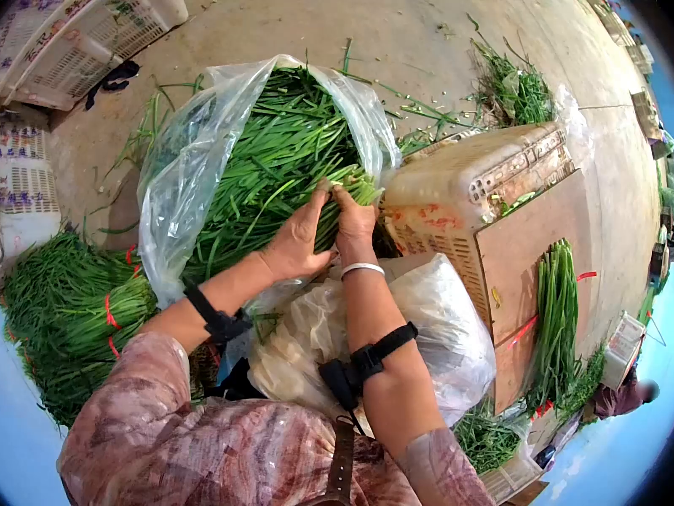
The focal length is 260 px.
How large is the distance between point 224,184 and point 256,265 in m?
0.21

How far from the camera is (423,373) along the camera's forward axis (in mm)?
249

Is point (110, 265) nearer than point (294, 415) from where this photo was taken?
No

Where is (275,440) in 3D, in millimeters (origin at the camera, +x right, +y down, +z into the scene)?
(-51, 167, 180)

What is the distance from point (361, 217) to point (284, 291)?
198 millimetres

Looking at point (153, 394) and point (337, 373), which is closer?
point (153, 394)

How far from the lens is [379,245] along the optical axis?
677 millimetres

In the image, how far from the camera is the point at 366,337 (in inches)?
11.44

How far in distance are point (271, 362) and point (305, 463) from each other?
165 mm

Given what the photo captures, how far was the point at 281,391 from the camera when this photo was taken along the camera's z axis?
296mm

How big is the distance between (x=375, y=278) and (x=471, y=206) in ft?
0.59

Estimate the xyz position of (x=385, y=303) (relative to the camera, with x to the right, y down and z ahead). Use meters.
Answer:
(0.062, 0.063, 0.319)

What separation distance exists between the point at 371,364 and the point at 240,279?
0.20 meters

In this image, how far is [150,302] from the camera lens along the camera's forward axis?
426mm

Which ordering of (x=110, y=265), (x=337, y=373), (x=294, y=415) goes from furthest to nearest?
(x=110, y=265)
(x=337, y=373)
(x=294, y=415)

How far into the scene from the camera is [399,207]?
0.56 m

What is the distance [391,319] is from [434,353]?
79 millimetres

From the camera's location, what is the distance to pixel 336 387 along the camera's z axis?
29.1 cm

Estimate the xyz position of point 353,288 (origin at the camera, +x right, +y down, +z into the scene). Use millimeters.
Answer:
(22, 48, 344)

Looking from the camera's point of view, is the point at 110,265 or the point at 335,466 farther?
the point at 110,265

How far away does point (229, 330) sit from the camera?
351mm

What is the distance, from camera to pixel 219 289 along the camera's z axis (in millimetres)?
315

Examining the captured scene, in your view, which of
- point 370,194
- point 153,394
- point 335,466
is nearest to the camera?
point 153,394
